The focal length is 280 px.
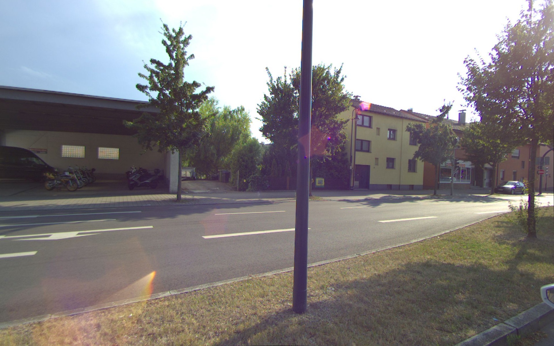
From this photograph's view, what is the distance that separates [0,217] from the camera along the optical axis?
27.3 feet

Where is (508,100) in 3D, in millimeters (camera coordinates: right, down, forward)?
(4952, -1547, 6124)

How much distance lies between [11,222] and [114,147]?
1094 inches

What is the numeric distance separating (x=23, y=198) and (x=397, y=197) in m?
19.9

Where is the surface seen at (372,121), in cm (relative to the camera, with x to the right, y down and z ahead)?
(879, -486, 2663)

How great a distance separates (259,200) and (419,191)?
1691 centimetres

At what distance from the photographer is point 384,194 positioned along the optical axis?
829 inches

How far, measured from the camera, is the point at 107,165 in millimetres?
32204

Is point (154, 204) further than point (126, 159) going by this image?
No

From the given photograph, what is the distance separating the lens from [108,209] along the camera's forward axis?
10.6 m

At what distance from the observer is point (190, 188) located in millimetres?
18246

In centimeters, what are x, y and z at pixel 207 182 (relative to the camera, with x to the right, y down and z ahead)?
(-564, 56, 2220)

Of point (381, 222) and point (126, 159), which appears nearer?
point (381, 222)

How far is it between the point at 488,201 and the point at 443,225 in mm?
12882

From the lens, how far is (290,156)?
27.6m

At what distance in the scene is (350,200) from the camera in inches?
645

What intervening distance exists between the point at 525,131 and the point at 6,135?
39514mm

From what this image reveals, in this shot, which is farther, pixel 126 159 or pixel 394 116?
pixel 126 159

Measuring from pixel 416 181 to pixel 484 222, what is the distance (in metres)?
23.9

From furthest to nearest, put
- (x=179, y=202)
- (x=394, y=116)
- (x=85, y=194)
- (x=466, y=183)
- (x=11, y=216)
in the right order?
(x=466, y=183)
(x=394, y=116)
(x=85, y=194)
(x=179, y=202)
(x=11, y=216)

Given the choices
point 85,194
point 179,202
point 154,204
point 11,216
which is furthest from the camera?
point 85,194

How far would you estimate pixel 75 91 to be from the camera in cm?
1472

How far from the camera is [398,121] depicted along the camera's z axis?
28598mm
